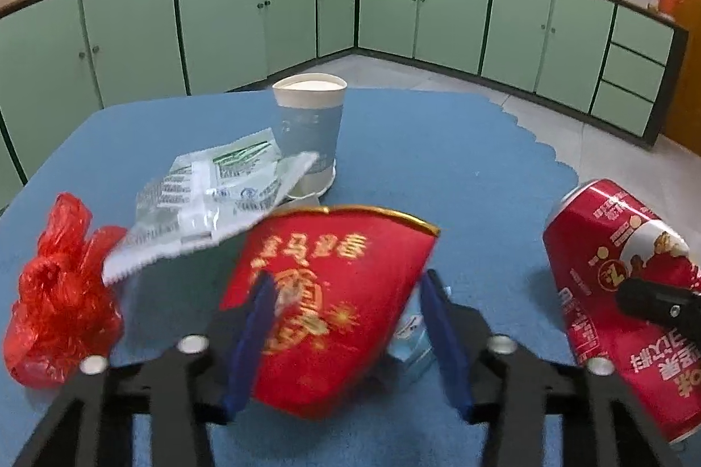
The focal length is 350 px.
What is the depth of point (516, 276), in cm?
19.7
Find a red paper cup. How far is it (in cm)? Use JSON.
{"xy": [329, 305], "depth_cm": 11.4}
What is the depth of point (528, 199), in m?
0.255
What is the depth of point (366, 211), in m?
0.137
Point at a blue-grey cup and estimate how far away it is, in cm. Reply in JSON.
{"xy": [309, 129], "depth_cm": 22.8}
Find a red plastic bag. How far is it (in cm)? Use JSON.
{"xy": [59, 294], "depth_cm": 12.0}
